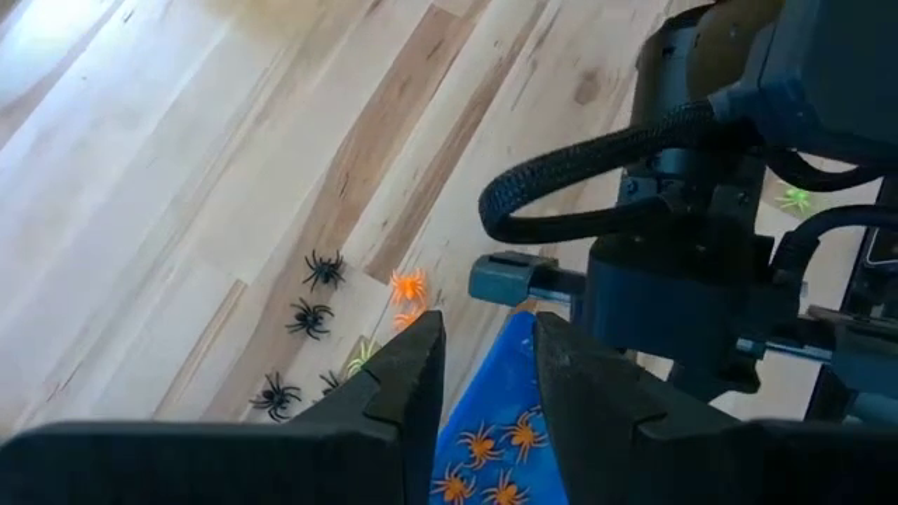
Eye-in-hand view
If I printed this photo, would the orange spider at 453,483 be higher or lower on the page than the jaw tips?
The orange spider at 453,483 is lower in the photo.
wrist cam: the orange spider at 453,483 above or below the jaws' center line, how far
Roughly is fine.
Shift 192mm down to line up.
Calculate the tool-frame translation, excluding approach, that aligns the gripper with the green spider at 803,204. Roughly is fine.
Move 273mm right and 29mm down.
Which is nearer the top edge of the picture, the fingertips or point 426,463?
The fingertips are closer to the top edge than point 426,463.
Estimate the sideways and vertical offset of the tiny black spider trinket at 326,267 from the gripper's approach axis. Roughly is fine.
Move the gripper 104mm left and 68mm down.
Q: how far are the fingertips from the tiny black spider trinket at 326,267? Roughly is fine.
Roughly 250mm.
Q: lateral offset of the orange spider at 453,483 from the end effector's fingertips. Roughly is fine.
Best guess: 9mm left.
